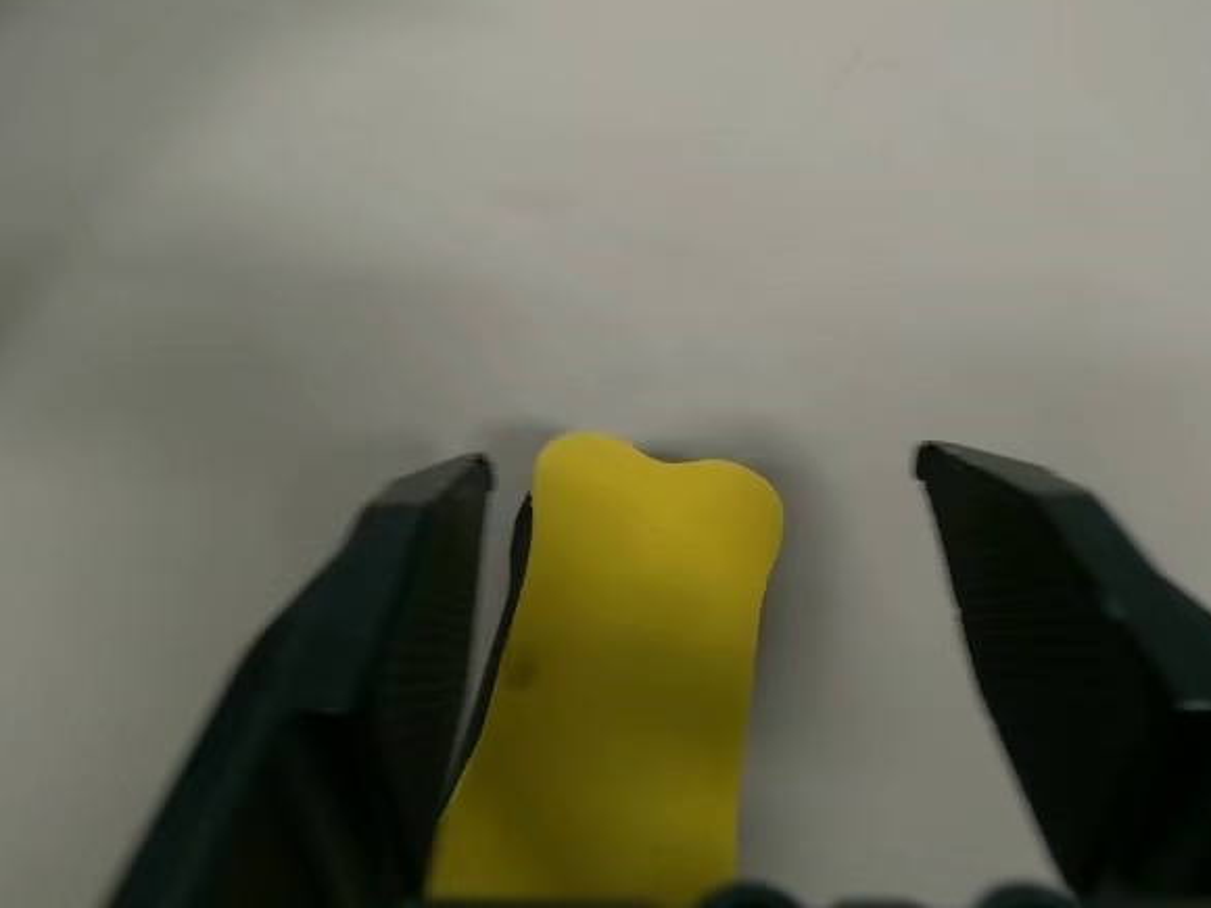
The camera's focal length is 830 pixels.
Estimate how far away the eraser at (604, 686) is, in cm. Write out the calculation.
Real span: about 3.4 cm
Endpoints: (500, 665), (748, 715)
Span in pixels = sqrt((748 - 500)^2 + (715 - 665)^2) = 253 px
Depth = focal length * real span / span in pixels = 830 * 3.4 / 253 = 11.2 cm
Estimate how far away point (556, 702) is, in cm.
10.8
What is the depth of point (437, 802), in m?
0.075
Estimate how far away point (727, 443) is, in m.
0.144
